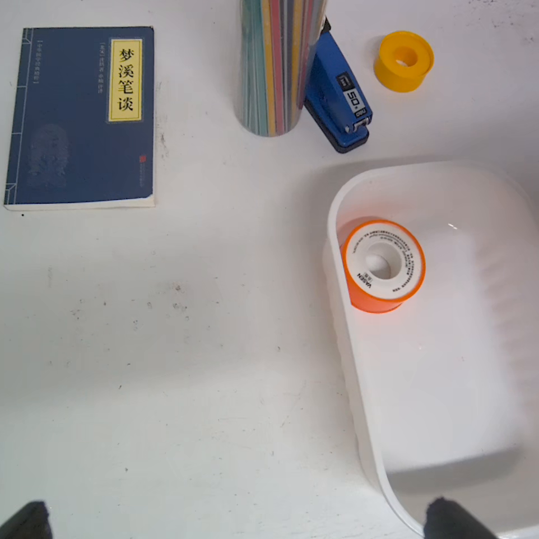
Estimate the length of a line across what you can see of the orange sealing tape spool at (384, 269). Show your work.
Real size ~ 7.1 cm
Edges: (376, 219), (392, 309)
Size in pixels = sqrt((392 - 376)**2 + (309 - 219)**2) = 91 px
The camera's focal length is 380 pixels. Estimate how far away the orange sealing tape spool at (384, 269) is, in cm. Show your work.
Depth = focal length * real size / size in pixels = 380 * 7.1 / 91 = 29.6 cm
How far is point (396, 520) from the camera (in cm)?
28.5
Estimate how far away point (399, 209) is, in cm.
33.6
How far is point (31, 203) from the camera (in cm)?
33.0
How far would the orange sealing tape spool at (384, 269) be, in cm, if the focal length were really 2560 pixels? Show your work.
Depth = focal length * real size / size in pixels = 2560 * 7.1 / 91 = 199.7 cm
